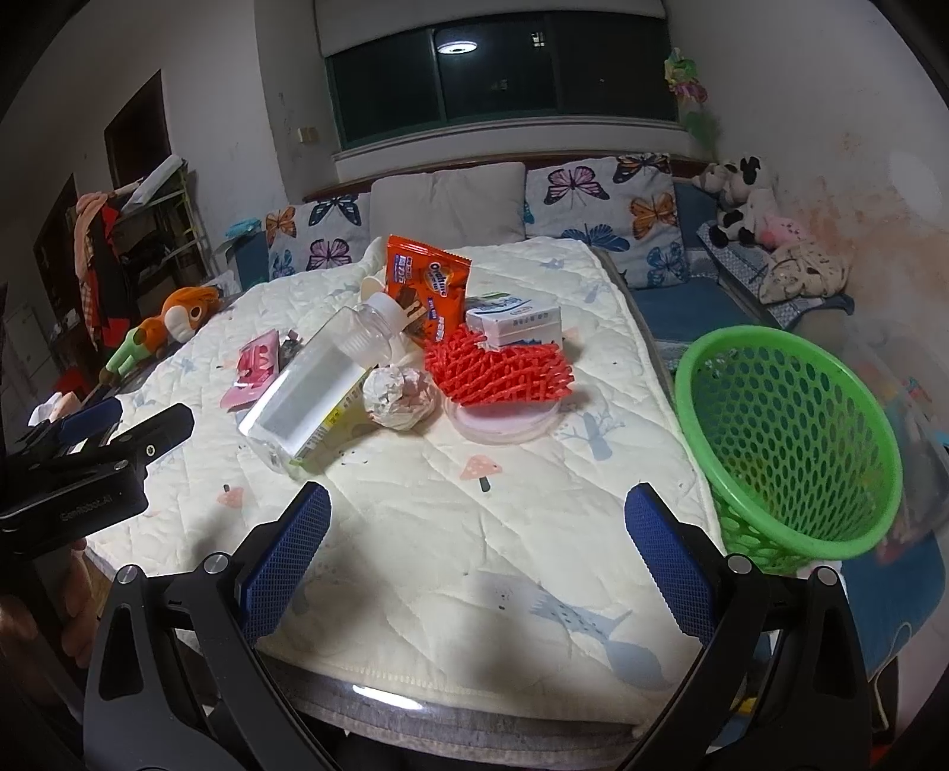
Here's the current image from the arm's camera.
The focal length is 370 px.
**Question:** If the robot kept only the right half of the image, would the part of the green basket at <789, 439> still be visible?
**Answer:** Yes.

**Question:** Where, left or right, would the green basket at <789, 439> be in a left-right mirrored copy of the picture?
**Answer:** Left.

